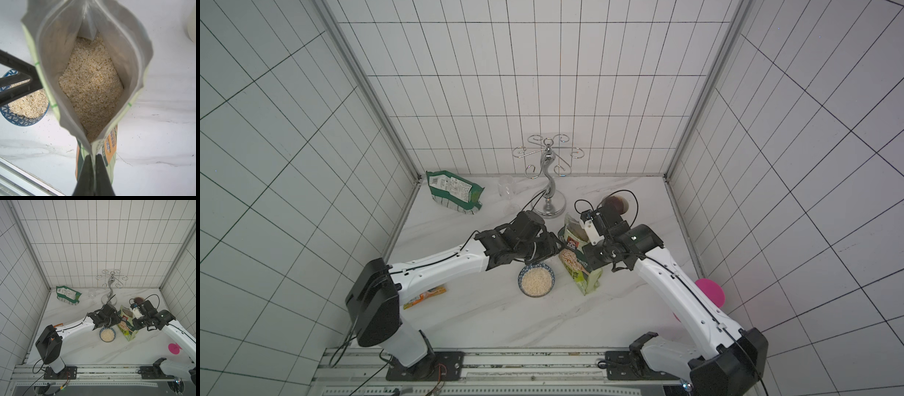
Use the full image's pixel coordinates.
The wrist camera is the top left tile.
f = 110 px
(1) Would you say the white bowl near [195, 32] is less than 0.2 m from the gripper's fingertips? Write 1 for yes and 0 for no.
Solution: 0
